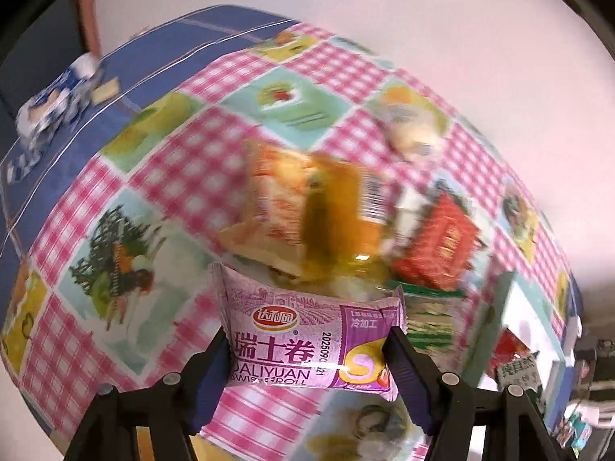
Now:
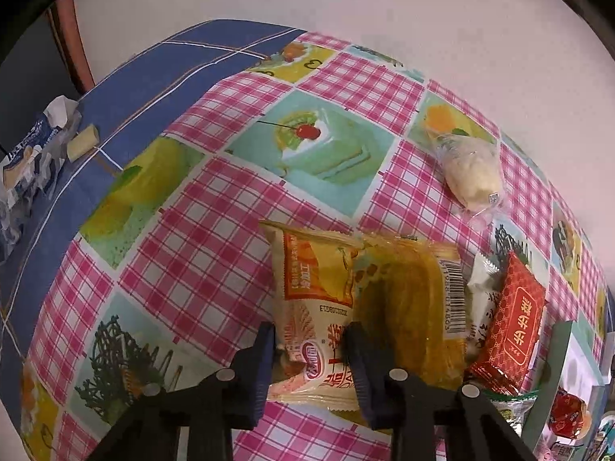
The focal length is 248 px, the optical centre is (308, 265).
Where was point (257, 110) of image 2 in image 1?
[248, 79]
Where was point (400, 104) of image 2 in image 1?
[364, 83]
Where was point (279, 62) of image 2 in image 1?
[271, 45]
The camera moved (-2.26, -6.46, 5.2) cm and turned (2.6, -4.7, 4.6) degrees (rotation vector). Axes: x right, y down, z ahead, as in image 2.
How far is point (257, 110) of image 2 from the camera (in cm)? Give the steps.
Match in image 1: (248, 79)
Lens distortion: too large to triangulate
Estimated depth: about 18.9 cm
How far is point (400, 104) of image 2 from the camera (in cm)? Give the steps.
Match in image 1: (364, 83)
Lens distortion: too large to triangulate
Estimated depth: about 21.8 cm
